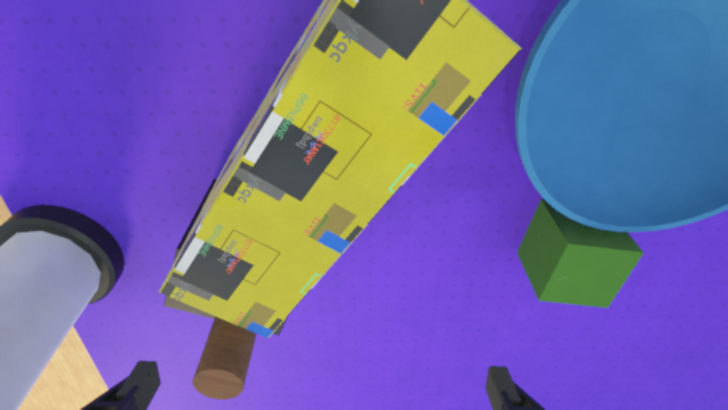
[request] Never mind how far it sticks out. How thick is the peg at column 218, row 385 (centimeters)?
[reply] 2.6
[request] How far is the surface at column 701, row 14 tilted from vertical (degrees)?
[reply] 72
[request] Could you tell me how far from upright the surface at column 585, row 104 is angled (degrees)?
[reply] 72
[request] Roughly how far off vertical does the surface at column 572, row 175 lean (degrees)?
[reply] 54
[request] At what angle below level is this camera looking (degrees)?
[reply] 56
